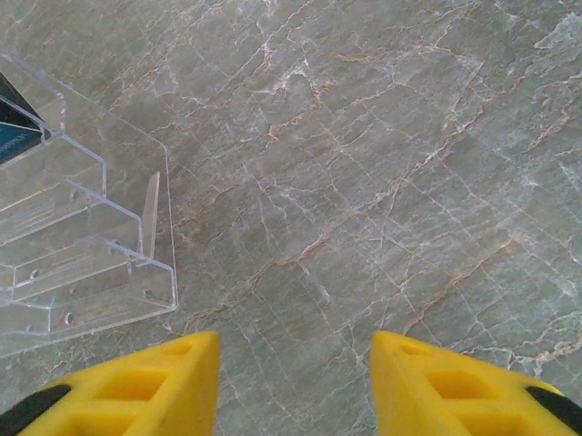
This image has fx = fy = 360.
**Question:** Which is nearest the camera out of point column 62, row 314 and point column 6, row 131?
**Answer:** Point column 6, row 131.

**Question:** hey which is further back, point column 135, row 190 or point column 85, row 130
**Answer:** Point column 85, row 130.

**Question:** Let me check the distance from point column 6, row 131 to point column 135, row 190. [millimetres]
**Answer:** 84 millimeters.

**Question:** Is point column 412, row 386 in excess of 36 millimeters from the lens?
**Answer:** Yes.

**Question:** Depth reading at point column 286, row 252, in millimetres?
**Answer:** 175 millimeters.

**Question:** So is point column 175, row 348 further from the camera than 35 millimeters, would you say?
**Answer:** Yes.

